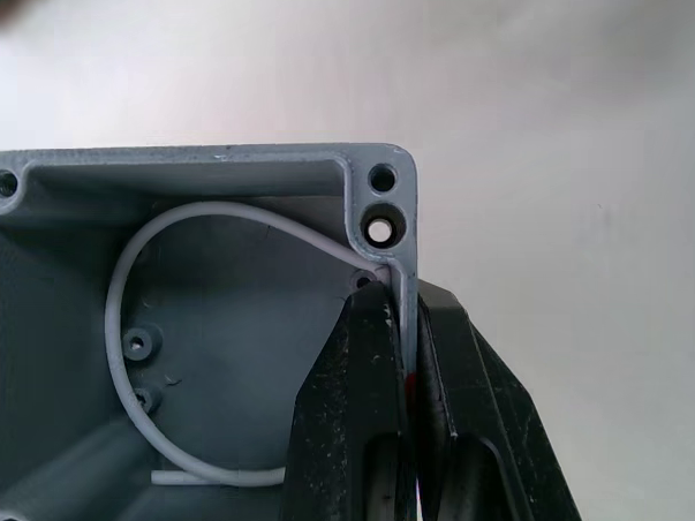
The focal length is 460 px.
Which one is more distant from the lens: pixel (214,442) or pixel (559,77)?
pixel (559,77)

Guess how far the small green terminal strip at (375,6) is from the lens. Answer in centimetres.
no small green terminal strip in view

